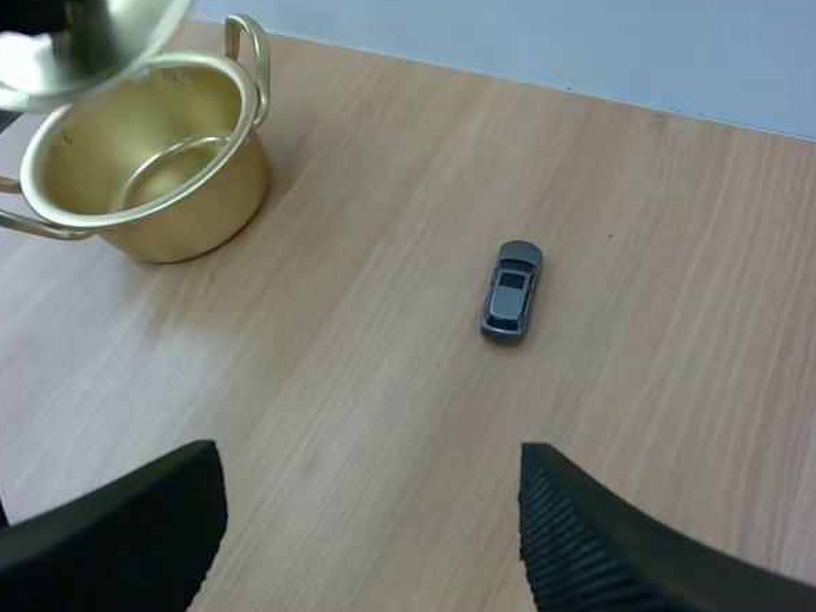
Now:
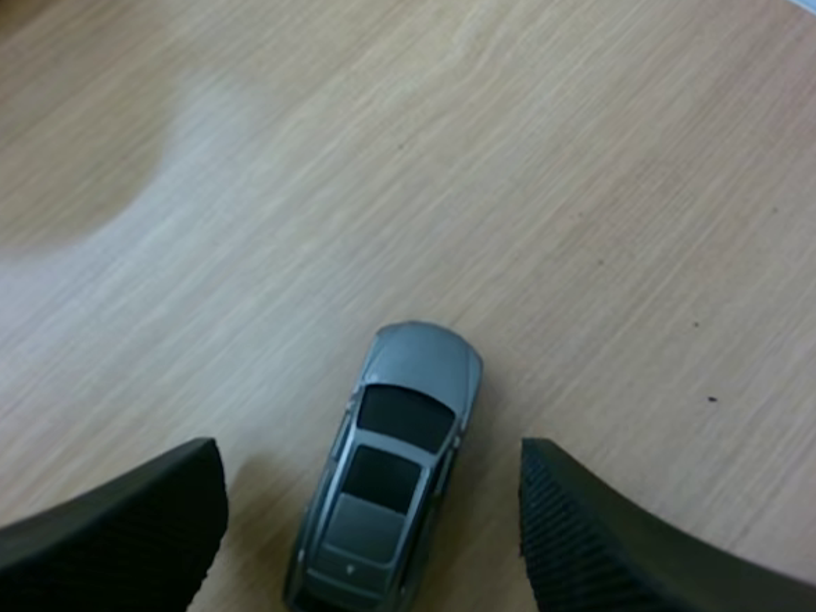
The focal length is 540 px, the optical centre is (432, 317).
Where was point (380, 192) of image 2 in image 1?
[465, 238]
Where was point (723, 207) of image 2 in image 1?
[575, 209]
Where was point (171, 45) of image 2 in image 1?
[373, 218]
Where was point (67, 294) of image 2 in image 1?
[370, 299]
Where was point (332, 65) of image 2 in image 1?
[432, 208]
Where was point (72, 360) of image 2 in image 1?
[381, 316]
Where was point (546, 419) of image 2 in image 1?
[543, 282]
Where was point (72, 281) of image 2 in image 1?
[370, 295]
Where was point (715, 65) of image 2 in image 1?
[558, 171]
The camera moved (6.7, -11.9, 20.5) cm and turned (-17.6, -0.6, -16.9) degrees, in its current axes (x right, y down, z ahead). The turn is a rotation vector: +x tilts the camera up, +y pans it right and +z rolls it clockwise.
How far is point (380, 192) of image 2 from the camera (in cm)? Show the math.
Same point in image 1: (465, 238)
Lens distortion: small
Corrected for the turn = (465, 238) rotated by (17.6, 0.6, 16.9) degrees = (524, 73)
Parallax in x = 524 - 380 = 144 px
Pixels from centre = 524 - 432 = 92 px
Depth = (focal length * move right - pixels from centre * move ahead) / parallax = (540 * 6.7 - 92 * 20.5) / 144 = (3618 - 1886) / 144 = 1732 / 144 = 12.0 cm
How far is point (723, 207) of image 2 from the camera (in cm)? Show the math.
Same point in image 1: (575, 209)
Lens distortion: small
Corrected for the turn = (575, 209) rotated by (17.6, 0.6, 16.9) degrees = (650, 76)
Parallax in y = 76 - 207 = -131 px
Pixels from centre = 76 - 317 = -241 px
Depth = (focal length * move down - pixels from centre * move ahead) / parallax = (540 * (-11.9) - (-241) * 20.5) / (-131) = (-6426 - (-4940.5)) / (-131) = -1485.5 / (-131) = 11.3 cm
